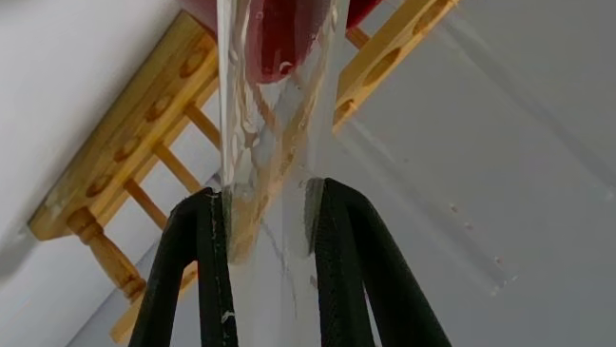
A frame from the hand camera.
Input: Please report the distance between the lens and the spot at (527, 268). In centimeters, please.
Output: Approx. 46.9 centimeters
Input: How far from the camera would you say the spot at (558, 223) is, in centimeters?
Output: Approx. 46.2 centimeters
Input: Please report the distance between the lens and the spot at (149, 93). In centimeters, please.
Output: Approx. 30.5 centimeters
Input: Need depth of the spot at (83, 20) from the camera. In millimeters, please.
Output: Approx. 244 millimeters
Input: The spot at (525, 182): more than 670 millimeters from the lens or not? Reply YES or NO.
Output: NO
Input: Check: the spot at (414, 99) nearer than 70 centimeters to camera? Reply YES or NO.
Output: YES
